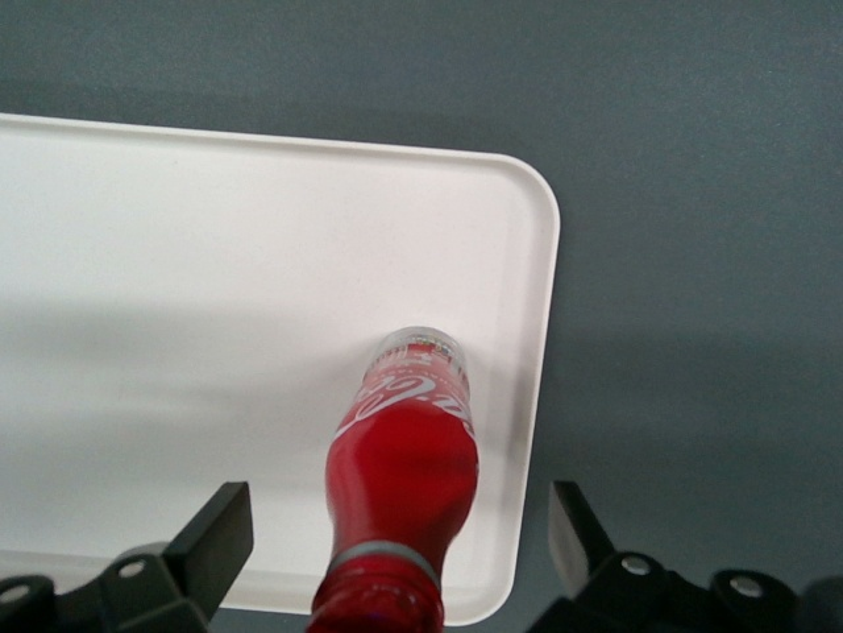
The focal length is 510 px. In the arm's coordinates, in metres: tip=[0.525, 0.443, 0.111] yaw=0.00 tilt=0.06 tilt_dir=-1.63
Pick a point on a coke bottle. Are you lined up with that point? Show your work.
Coke bottle: at (403, 495)
Where the gripper would land: (411, 372)
Gap right in the image ≈ 0.004 m
Gap up in the image ≈ 0.011 m (measured parallel to the ground, though from here the point appears below the landing spot)
Image right, in the arm's axes = (cos(yaw), sin(yaw)) = (cos(0.00), sin(0.00)) = (1.000, 0.000)
Image up, in the arm's axes = (-sin(yaw), cos(yaw)) = (0.000, 1.000)
Move = gap right · image right + gap up · image up = 0.004 · (1.000, 0.000) + 0.011 · (0.000, 1.000) = (0.004, 0.011) m
Goal = tip + move = (0.525, 0.443) + (0.004, 0.011) = (0.529, 0.454) m
Distance to move = √(0.004² + 0.011²) = 0.012 m
Lined up (within 0.02 m)? 0.012 < 0.02, so yes
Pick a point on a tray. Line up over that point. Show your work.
Tray: at (158, 264)
Where the gripper would land: (411, 372)
Gap right in the image ≈ -0.132 m
Gap up in the image ≈ 0.062 m
Image right, in the arm's axes = (cos(yaw), sin(yaw)) = (cos(0.00), sin(0.00)) = (1.000, 0.000)
Image up, in the arm's axes = (-sin(yaw), cos(yaw)) = (0.000, 1.000)
Move = gap right · image right + gap up · image up = -0.132 · (1.000, 0.000) + 0.062 · (0.000, 1.000) = (-0.132, 0.062) m
Goal = tip + move = (0.525, 0.443) + (-0.132, 0.062) = (0.393, 0.505) m
Distance to move = √((-0.132)² + 0.062²) = 0.146 m
Lined up before moving (within 0.02 m)? 0.146 ≥ 0.02, so no
